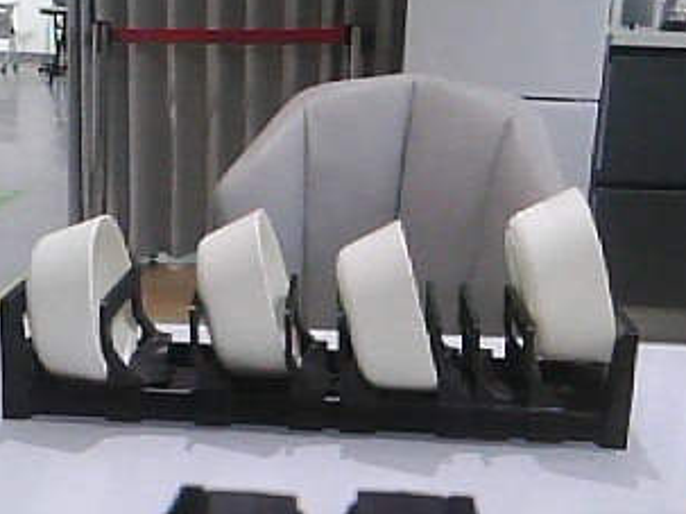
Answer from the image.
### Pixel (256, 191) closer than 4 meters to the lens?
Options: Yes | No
Yes

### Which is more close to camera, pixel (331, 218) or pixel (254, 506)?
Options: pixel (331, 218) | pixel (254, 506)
pixel (254, 506)

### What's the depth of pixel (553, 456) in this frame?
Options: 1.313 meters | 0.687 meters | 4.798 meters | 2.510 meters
0.687 meters

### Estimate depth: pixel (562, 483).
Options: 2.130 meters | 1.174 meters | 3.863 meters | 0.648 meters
0.648 meters

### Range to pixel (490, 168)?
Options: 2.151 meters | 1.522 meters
1.522 meters

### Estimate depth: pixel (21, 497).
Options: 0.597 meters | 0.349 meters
0.597 meters

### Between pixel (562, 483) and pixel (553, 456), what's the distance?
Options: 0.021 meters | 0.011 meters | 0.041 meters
0.041 meters

